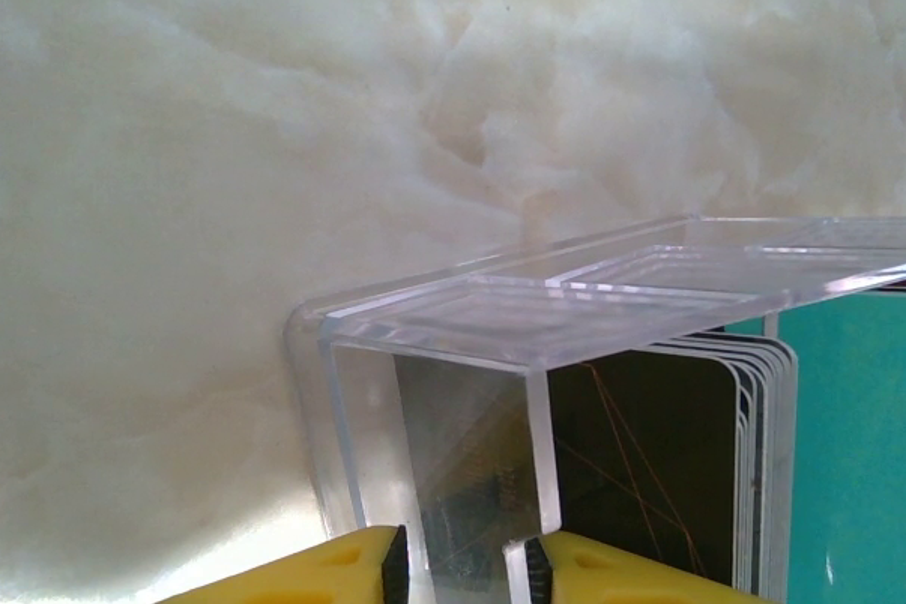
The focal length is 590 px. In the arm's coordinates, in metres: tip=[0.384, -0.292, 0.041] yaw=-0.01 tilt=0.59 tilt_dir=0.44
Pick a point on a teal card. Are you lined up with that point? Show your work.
Teal card: at (872, 472)
Spot straight below the gripper: (457, 547)
Offset right in the image ≈ 0.051 m
Offset up in the image ≈ 0.016 m
Image right, in the arm's axes = (cos(yaw), sin(yaw)) = (cos(-0.01), sin(-0.01)) = (1.000, -0.010)
Image up, in the arm's axes = (-sin(yaw), cos(yaw)) = (0.010, 1.000)
Move = offset right × image right + offset up × image up = 0.051 × (1.000, -0.010) + 0.016 × (0.010, 1.000) = (0.051, 0.015) m
Goal = tip + move = (0.384, -0.292) + (0.051, 0.015) = (0.435, -0.277) m
Length of the move = √(0.051² + 0.015²) = 0.053 m
Lined up (within 0.02 m)? 0.053 ≥ 0.02, so no
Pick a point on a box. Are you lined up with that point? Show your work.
Box: at (624, 295)
Spot straight below the gripper: (457, 547)
Offset right in the image ≈ 0.029 m
Offset up in the image ≈ 0.040 m
Image right, in the arm's axes = (cos(yaw), sin(yaw)) = (cos(-0.01), sin(-0.01)) = (1.000, -0.010)
Image up, in the arm's axes = (-sin(yaw), cos(yaw)) = (0.010, 1.000)
Move = offset right × image right + offset up × image up = 0.029 × (1.000, -0.010) + 0.040 × (0.010, 1.000) = (0.029, 0.040) m
Goal = tip + move = (0.384, -0.292) + (0.029, 0.040) = (0.413, -0.252) m
Length of the move = √(0.029² + 0.040²) = 0.049 m
Lined up (within 0.02 m)? 0.049 ≥ 0.02, so no
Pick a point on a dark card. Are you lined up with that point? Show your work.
Dark card: at (654, 442)
Spot straight below the gripper: (457, 547)
Offset right in the image ≈ 0.013 m
Offset up in the image ≈ 0.024 m
Image right, in the arm's axes = (cos(yaw), sin(yaw)) = (cos(-0.01), sin(-0.01)) = (1.000, -0.010)
Image up, in the arm's axes = (-sin(yaw), cos(yaw)) = (0.010, 1.000)
Move = offset right × image right + offset up × image up = 0.013 × (1.000, -0.010) + 0.024 × (0.010, 1.000) = (0.013, 0.024) m
Goal = tip + move = (0.384, -0.292) + (0.013, 0.024) = (0.397, -0.268) m
Length of the move = √(0.013² + 0.024²) = 0.027 m
Lined up (within 0.02 m)? 0.027 ≥ 0.02, so no
